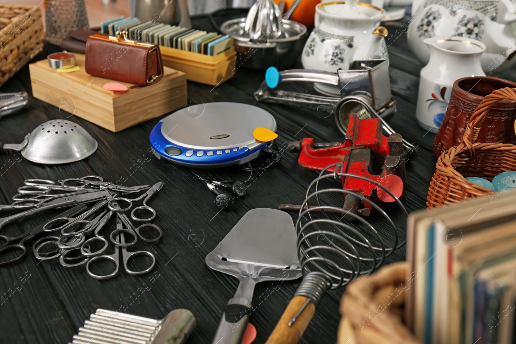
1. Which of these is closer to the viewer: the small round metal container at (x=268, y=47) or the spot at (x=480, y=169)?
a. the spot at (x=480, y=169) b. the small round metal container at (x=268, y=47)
a
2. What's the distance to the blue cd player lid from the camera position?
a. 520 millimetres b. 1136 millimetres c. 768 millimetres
c
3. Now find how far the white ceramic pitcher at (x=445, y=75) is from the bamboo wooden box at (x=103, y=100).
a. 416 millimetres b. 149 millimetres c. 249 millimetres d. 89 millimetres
a
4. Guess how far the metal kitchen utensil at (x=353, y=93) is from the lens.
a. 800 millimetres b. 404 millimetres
a
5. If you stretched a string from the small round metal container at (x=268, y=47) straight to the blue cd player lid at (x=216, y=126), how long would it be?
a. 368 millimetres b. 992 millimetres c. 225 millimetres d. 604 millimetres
c
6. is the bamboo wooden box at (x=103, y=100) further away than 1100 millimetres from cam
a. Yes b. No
b
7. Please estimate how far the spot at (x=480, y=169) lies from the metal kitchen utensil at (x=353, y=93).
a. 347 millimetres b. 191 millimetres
b
